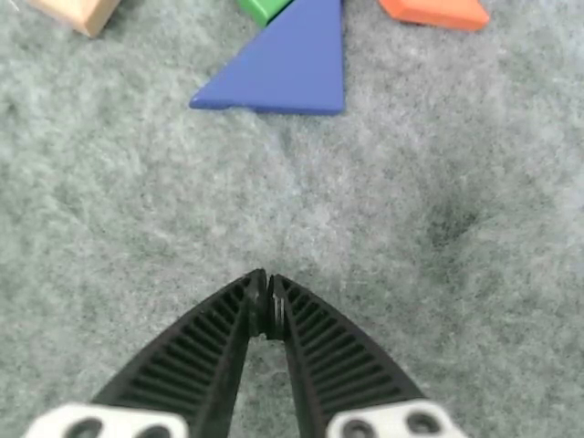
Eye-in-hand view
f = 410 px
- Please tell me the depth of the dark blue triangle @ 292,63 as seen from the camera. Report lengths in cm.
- about 13.1 centimetres
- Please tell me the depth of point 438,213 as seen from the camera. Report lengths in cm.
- about 14.7 centimetres
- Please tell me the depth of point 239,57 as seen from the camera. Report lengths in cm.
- about 12.8 centimetres
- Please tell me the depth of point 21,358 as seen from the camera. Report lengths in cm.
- about 12.0 centimetres
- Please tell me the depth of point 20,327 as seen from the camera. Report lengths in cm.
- about 12.0 centimetres
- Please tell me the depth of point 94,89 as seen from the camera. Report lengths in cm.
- about 12.7 centimetres
